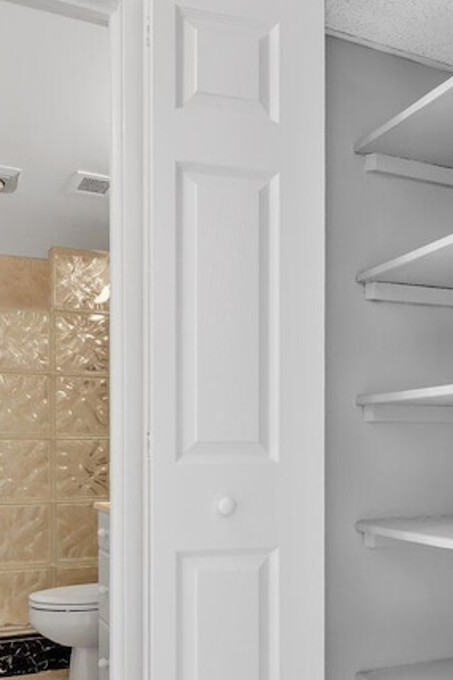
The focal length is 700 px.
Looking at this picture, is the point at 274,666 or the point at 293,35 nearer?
the point at 274,666

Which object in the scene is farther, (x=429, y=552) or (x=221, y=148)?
(x=429, y=552)

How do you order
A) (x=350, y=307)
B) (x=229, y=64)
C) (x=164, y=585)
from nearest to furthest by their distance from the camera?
(x=164, y=585), (x=229, y=64), (x=350, y=307)

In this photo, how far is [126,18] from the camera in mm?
1860

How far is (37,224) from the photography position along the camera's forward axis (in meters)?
3.89

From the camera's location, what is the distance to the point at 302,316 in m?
1.67

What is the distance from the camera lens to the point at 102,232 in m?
4.03

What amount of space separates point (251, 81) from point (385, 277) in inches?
25.3

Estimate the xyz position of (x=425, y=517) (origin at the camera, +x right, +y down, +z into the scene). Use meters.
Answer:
(0.59, 0.53, 2.04)

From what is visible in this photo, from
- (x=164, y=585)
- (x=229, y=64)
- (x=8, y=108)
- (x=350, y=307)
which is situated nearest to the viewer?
(x=164, y=585)

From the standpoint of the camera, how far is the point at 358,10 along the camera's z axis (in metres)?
2.04

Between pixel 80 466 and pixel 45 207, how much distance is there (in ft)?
4.89

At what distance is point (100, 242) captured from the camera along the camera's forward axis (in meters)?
4.20

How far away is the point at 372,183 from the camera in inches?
83.6

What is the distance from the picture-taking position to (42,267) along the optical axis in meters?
4.36

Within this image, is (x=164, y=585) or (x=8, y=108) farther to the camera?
(x=8, y=108)

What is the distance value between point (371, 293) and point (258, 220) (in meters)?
0.51

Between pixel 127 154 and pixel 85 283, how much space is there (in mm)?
2532

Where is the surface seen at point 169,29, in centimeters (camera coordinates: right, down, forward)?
(-13, -64, 166)

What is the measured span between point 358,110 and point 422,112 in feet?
1.04

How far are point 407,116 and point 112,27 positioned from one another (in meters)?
0.76

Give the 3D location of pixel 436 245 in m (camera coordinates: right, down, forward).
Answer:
(0.48, -0.20, 1.73)

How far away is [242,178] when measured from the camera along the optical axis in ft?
5.48
